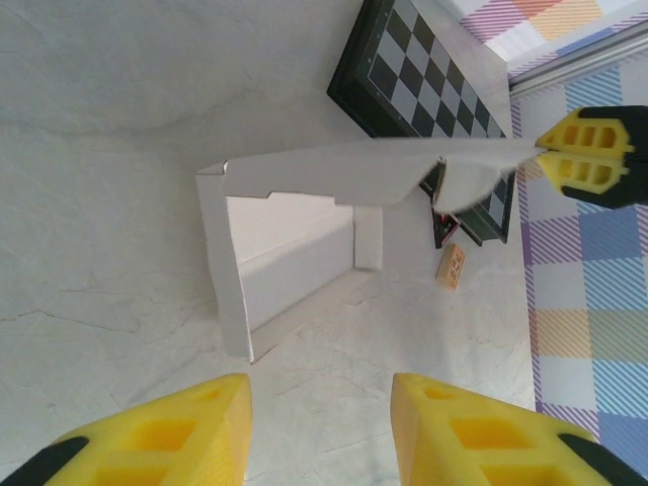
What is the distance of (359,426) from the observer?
41.1cm

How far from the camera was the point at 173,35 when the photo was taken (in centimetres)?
32.4

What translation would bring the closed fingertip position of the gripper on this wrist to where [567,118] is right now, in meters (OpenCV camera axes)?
(0.142, -0.107, 0.133)

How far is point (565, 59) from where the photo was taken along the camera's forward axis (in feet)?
2.51

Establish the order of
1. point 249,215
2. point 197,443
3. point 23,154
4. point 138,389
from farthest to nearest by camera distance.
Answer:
point 249,215 > point 138,389 > point 23,154 > point 197,443

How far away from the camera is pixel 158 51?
0.31m

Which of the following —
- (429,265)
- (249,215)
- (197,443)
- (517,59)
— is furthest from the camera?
(517,59)

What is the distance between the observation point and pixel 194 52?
0.34 metres

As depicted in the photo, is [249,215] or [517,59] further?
[517,59]

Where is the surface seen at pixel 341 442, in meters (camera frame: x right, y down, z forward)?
(0.023, 0.197, 0.392)

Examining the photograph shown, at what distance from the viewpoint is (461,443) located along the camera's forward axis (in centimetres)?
6.2

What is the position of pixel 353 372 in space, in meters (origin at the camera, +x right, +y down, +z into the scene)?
(0.037, 0.133, 0.413)

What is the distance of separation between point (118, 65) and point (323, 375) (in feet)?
1.04

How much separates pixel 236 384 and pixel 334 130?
0.39 metres

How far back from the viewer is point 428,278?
52.2cm

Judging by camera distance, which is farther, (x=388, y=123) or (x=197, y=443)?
(x=388, y=123)

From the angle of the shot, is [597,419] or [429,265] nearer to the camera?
[429,265]

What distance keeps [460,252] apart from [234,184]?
407 millimetres

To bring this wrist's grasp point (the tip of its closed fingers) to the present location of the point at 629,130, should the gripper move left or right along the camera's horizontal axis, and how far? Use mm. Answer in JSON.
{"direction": "right", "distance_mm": 154}

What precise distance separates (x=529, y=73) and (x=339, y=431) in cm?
79.8

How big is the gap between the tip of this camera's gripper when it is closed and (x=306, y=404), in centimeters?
29.9

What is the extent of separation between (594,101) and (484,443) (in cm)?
89.1

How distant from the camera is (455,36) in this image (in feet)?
2.14

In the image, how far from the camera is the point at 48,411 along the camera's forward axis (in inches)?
9.47

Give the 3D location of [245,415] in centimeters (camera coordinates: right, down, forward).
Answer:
(-1.6, 3.8, 8.7)

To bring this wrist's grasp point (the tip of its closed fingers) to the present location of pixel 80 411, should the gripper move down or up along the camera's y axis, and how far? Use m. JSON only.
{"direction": "down", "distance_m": 0.072}

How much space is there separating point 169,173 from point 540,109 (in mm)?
802
